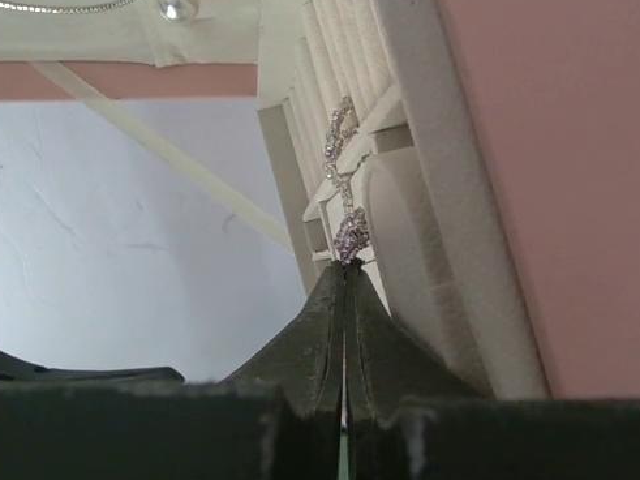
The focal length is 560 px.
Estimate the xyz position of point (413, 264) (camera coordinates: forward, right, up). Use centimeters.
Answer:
(9.1, 1.5, -0.4)

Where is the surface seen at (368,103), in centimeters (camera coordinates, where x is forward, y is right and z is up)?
(15.1, 1.3, 3.7)

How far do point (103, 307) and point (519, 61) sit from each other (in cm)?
64.1

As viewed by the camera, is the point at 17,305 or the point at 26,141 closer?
the point at 26,141

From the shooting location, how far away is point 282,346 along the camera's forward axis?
9.2 cm

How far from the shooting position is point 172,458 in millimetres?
32

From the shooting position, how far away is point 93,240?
0.59 metres

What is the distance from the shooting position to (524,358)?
0.07 metres

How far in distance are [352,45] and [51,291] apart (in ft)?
1.83

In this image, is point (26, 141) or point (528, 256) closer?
point (528, 256)

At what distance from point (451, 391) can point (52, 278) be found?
1.998ft

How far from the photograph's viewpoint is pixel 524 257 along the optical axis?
0.233ft

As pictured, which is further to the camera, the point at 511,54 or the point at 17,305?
the point at 17,305

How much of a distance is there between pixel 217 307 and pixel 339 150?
1.791 ft

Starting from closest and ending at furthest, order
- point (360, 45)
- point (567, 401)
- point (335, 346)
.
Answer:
point (567, 401) → point (335, 346) → point (360, 45)

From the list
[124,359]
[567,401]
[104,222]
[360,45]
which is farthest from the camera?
[124,359]

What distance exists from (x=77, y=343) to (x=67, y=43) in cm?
48.0

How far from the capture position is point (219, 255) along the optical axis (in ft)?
2.12

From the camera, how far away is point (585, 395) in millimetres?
70

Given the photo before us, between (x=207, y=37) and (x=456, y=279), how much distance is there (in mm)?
220

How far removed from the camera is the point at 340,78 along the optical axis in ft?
0.58

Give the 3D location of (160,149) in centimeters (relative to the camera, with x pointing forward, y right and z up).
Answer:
(28.7, -8.0, 4.6)

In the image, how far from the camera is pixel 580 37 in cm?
7.3
